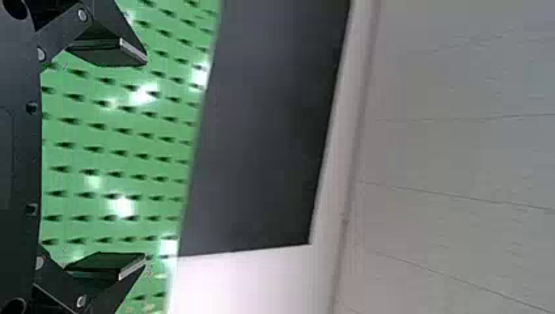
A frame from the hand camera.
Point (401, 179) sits 1192 mm from the camera.
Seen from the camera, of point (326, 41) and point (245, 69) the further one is point (326, 41).
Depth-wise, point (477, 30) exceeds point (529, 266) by 193 mm.
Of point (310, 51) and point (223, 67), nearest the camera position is point (223, 67).
